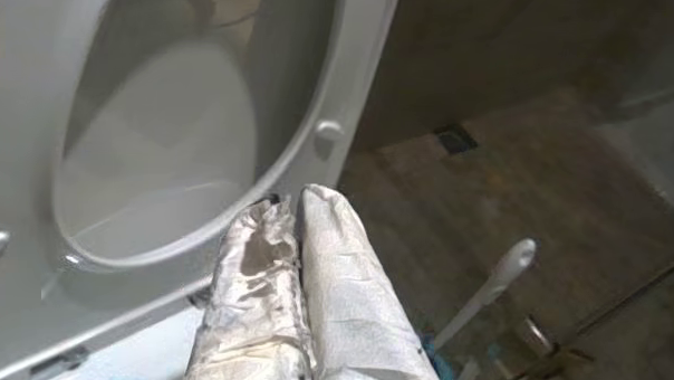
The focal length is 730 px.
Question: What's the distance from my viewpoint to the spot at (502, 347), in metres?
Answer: 0.97

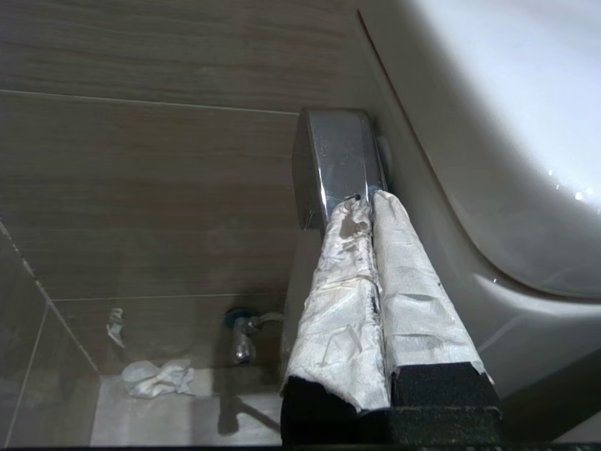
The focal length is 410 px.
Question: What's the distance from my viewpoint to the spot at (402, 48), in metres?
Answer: 0.14

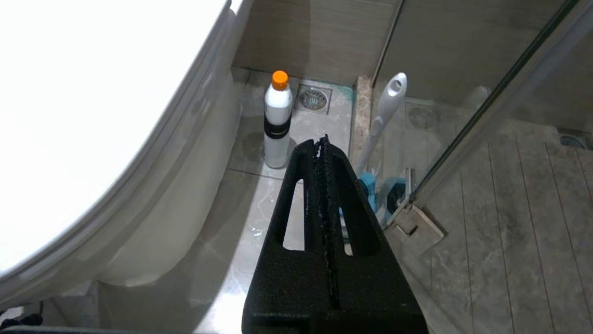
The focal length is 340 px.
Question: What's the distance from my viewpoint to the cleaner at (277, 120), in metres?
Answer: 0.70

